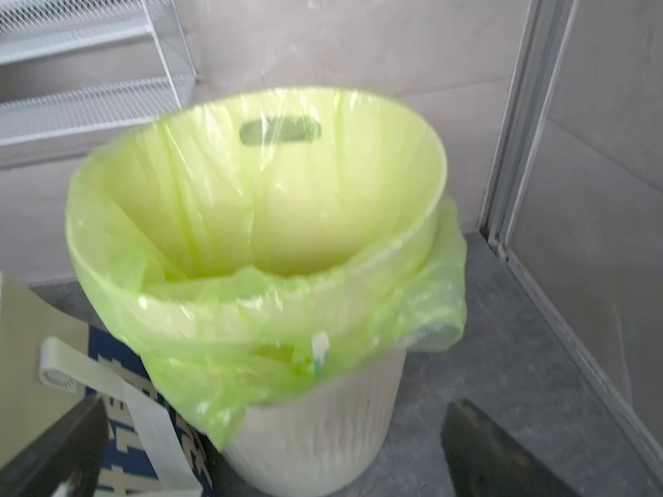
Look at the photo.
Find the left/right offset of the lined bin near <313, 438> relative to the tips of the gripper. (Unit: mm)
right 22 mm

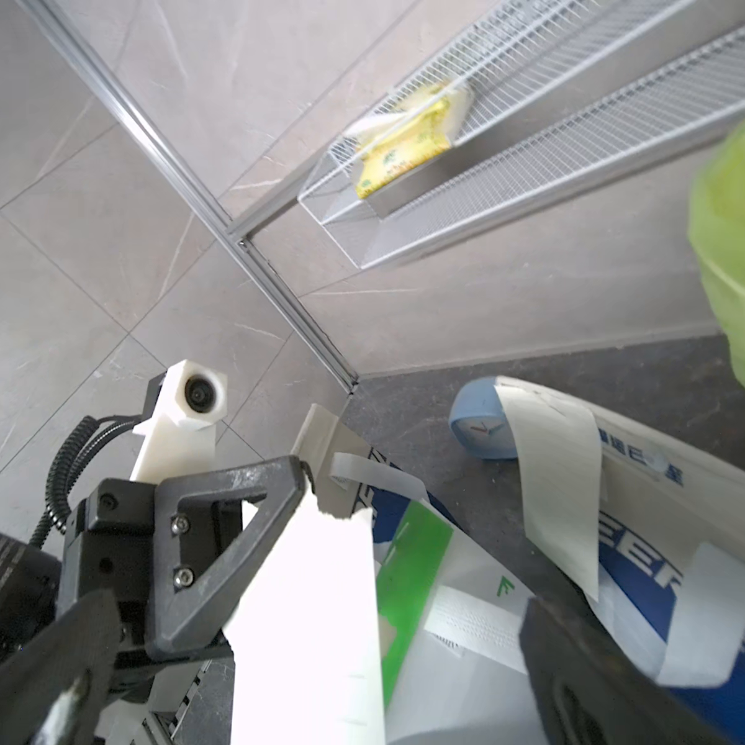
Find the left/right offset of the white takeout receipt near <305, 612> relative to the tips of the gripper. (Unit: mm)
left 7 mm

